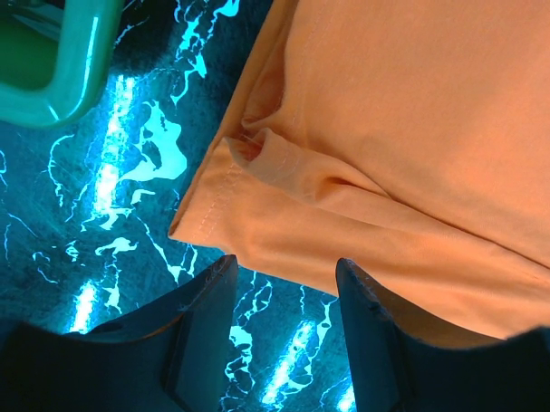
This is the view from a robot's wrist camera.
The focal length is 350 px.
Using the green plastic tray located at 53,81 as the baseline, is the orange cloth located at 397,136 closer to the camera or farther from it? farther
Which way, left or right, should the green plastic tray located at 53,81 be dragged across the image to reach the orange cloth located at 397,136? right
